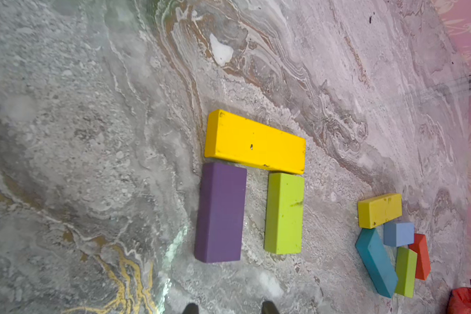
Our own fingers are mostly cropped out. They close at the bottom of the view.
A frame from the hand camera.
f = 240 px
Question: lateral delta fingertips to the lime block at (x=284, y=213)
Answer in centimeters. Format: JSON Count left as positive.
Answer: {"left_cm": -4.3}

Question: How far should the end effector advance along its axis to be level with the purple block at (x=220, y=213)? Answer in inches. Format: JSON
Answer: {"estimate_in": 2.6}

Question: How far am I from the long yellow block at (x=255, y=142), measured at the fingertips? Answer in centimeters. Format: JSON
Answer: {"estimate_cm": 11.0}

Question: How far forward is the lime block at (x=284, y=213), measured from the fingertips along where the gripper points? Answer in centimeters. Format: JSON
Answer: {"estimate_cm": 9.5}

